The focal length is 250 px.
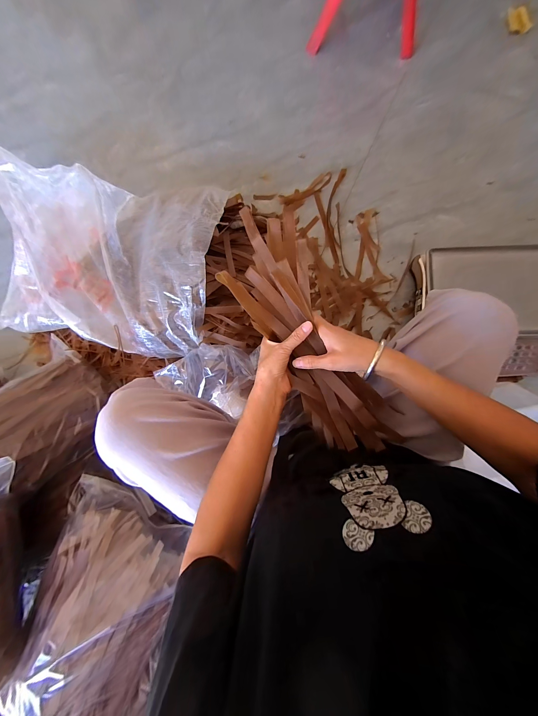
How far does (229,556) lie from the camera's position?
28.8 cm

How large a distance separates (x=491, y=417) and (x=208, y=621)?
0.354 m

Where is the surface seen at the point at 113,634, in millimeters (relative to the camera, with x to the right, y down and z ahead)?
(-312, 556, 499)

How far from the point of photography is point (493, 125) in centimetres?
81.8

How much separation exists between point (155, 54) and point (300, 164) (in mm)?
675

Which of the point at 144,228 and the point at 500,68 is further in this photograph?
the point at 500,68

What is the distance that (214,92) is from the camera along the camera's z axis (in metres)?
0.901

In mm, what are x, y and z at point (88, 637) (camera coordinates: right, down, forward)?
(-353, 548, 487)

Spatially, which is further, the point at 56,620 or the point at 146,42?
the point at 146,42

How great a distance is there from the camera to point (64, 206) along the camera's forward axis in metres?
0.795

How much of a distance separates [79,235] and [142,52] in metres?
0.739

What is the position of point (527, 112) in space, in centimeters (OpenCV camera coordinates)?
(84.7, -80.5, 81.5)

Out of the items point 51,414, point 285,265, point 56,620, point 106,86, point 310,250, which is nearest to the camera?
point 285,265

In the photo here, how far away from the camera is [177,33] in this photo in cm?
90.2

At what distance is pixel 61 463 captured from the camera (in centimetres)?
63.7

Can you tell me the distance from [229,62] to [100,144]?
58.5cm

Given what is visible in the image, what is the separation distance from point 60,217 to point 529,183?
1.474 m

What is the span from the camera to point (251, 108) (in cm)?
90.7

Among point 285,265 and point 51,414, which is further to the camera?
point 51,414

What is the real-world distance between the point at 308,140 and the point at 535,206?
0.741 m

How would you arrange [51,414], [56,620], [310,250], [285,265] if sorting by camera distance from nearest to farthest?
1. [285,265]
2. [56,620]
3. [51,414]
4. [310,250]

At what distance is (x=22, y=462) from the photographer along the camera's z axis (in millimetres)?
583

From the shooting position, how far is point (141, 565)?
53.7 cm
